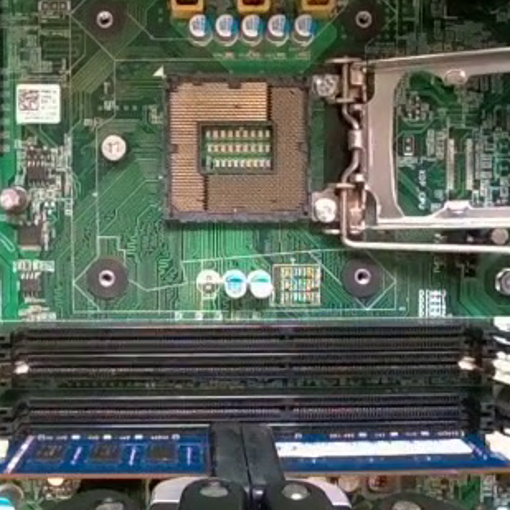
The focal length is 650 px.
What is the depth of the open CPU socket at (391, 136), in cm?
18.3
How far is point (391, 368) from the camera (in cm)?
18.9
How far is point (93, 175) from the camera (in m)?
0.191
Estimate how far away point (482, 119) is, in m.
0.190
